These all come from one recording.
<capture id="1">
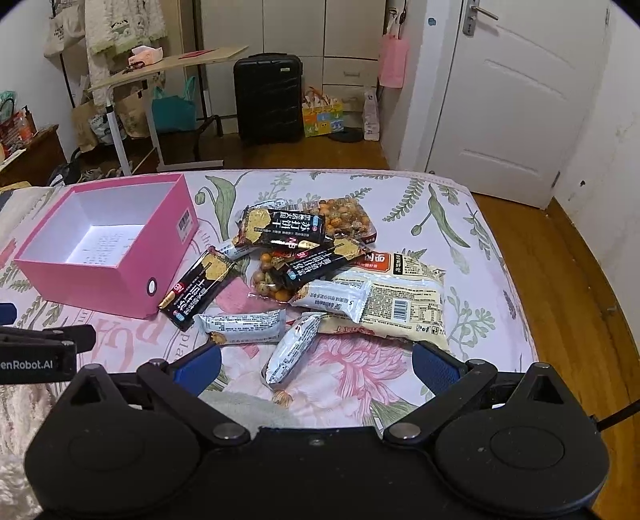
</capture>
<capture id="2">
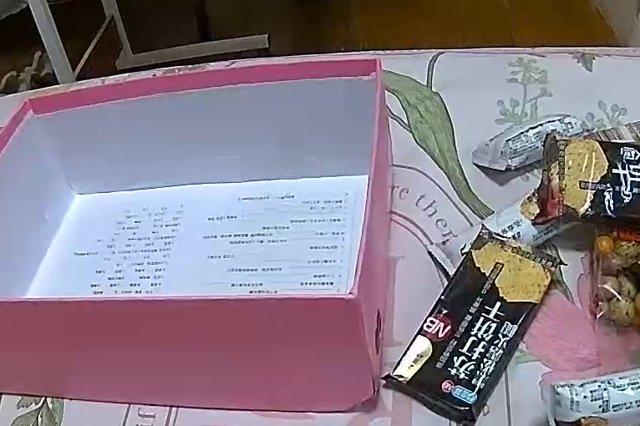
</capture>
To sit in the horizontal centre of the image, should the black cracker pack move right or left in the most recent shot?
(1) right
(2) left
(2)
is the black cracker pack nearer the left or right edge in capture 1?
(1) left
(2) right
(1)
